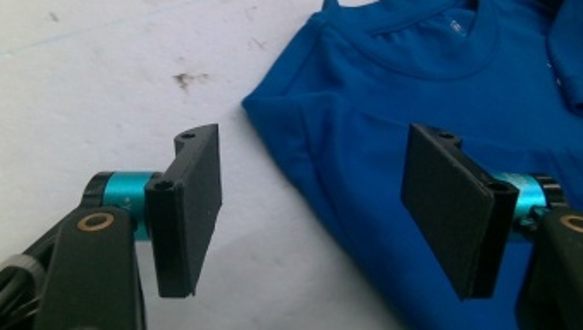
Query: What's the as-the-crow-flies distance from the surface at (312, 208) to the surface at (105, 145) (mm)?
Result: 72 mm
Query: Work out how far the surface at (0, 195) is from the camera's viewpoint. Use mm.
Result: 104 mm
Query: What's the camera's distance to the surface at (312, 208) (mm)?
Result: 128 mm
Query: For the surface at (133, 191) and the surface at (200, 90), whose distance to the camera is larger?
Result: the surface at (200, 90)
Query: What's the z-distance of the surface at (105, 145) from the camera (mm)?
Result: 121 mm
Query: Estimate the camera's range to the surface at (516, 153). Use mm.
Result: 166 mm
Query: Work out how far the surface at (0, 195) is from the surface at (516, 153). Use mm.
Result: 193 mm
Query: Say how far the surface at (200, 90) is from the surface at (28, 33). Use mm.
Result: 68 mm
